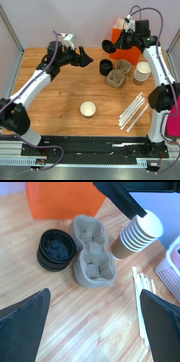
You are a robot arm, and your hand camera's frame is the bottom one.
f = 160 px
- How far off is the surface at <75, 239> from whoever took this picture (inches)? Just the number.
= 17.6
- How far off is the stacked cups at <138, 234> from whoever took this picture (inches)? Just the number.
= 17.3
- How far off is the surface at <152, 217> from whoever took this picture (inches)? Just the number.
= 17.9
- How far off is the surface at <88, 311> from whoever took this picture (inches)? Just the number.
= 17.8
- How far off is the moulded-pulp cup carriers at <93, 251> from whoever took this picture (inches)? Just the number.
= 17.6
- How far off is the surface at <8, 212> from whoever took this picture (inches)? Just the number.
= 18.6
